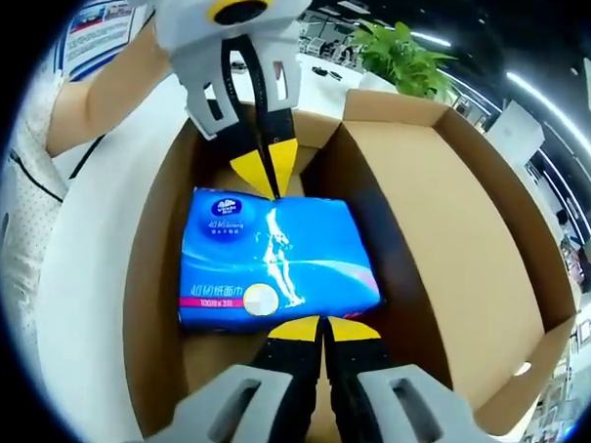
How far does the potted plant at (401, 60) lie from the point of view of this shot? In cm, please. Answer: 38.1 cm
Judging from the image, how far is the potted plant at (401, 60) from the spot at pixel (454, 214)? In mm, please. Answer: 535 mm
